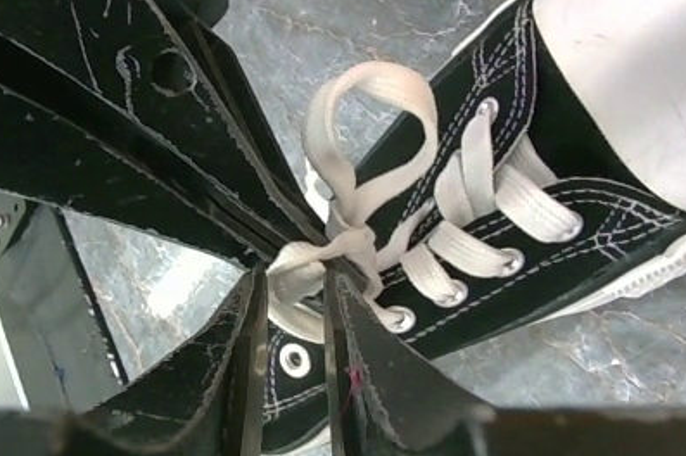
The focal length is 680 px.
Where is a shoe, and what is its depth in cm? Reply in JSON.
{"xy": [643, 99], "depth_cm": 15.5}
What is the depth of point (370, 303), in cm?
18.4
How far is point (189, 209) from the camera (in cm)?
14.2
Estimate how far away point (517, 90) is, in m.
0.177
